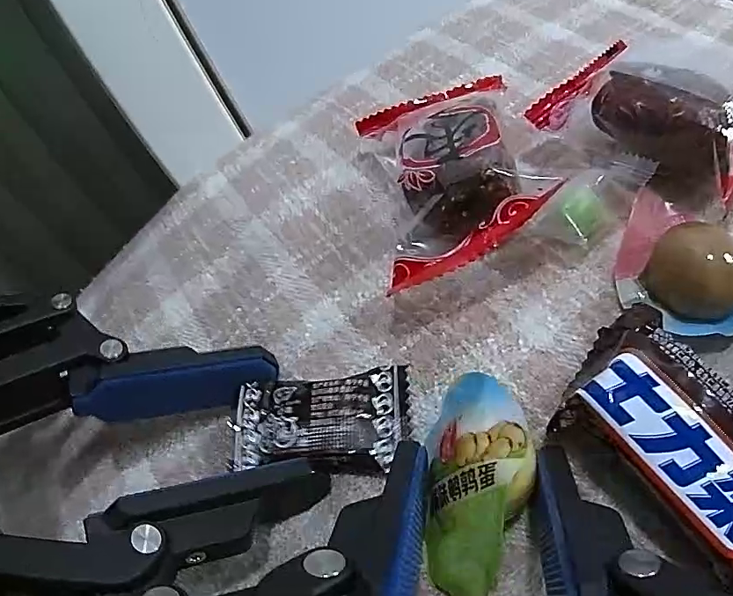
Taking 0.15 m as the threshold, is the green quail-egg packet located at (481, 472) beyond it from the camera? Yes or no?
No
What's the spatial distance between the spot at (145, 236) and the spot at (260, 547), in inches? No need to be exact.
roughly 6 in
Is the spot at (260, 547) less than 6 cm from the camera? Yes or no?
No
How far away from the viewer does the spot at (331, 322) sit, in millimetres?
Roughly 163 mm from the viewpoint.
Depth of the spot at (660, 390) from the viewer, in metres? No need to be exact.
That's 0.10 m.
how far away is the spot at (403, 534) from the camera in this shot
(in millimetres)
The camera is 88 mm from the spot at (403, 534).
